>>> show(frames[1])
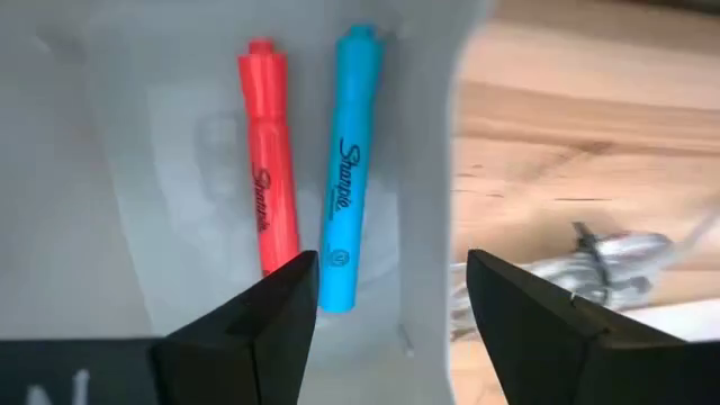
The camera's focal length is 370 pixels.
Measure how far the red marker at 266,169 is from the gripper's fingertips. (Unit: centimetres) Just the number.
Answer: 6.7
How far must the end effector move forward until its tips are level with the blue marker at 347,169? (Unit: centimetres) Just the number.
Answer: 4.5
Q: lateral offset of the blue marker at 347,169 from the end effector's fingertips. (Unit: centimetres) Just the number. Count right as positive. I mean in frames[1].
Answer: -1.6
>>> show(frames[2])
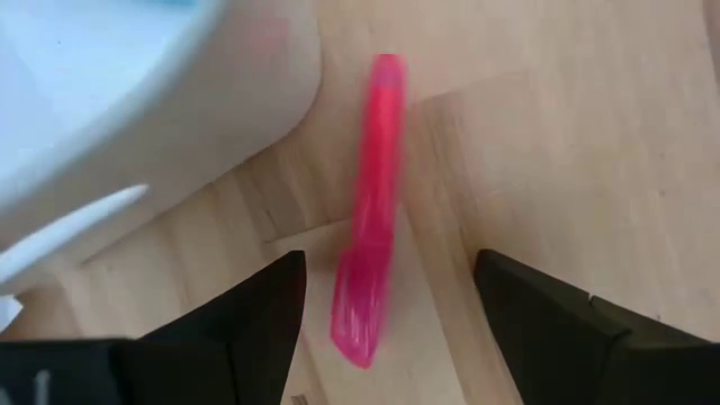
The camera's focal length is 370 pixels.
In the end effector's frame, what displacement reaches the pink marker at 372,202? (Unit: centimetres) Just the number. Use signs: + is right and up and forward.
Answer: -0.8, 2.1, 0.1
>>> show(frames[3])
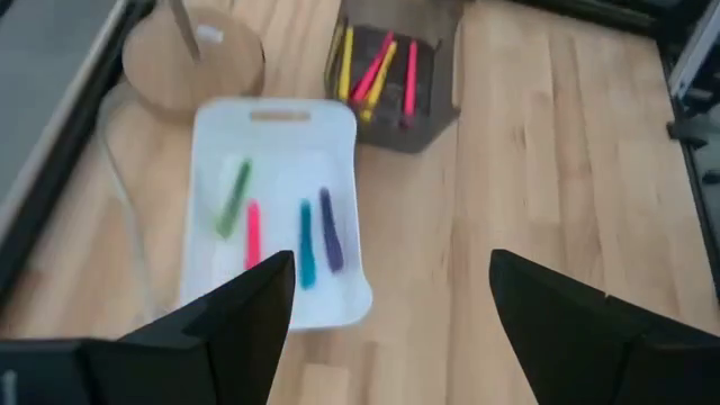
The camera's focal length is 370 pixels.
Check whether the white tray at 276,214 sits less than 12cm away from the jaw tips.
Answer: no
